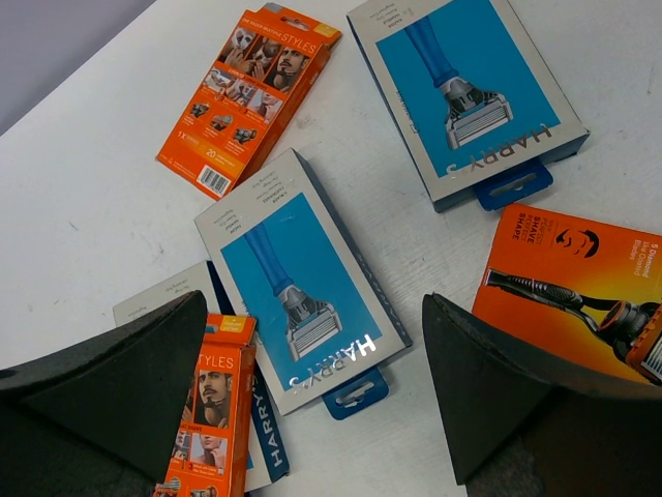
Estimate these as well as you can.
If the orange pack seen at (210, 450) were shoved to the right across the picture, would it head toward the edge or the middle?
The middle
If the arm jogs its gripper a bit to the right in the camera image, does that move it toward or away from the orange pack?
Away from
